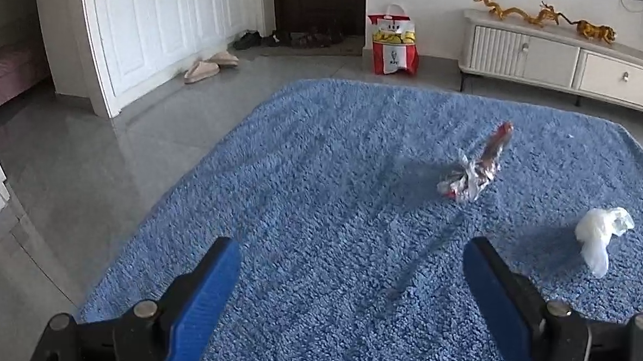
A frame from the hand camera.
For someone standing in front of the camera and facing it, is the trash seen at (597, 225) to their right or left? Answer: Left
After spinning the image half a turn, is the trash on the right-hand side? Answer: No
